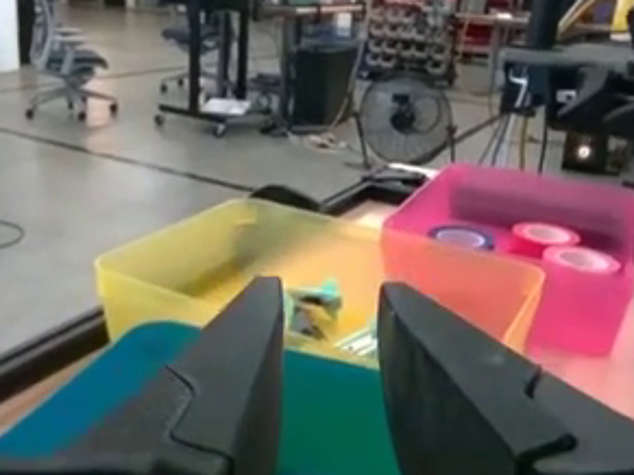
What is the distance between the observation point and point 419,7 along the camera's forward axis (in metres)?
4.840

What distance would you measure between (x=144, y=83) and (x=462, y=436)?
600.5cm

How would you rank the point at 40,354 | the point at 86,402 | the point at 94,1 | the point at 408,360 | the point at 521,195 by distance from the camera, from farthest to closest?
the point at 94,1 → the point at 521,195 → the point at 40,354 → the point at 86,402 → the point at 408,360

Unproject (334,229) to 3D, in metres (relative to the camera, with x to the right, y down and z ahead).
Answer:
(0.013, -0.007, 0.578)

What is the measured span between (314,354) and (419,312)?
0.281 metres

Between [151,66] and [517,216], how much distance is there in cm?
541.6

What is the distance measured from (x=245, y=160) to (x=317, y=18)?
121.8 centimetres

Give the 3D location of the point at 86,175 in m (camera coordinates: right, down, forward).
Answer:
(-1.303, -0.349, 3.882)

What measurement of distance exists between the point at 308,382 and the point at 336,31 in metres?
4.735

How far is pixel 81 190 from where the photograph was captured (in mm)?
3657

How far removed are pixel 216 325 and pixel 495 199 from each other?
2.393ft

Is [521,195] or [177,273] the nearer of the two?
[177,273]

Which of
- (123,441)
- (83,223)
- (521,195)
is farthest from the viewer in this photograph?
(83,223)

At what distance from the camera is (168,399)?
6.9 cm

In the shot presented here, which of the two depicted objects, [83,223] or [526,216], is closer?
[526,216]

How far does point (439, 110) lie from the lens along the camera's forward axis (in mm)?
4373

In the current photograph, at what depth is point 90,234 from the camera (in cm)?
314.2

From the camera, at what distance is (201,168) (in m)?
4.016

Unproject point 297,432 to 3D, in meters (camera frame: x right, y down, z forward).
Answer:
(-0.012, 0.105, 0.391)

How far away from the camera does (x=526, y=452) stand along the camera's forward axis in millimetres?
62

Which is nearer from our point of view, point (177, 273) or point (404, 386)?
point (404, 386)

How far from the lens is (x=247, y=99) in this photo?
198.89 inches

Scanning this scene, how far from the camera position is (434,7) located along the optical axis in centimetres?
477.9
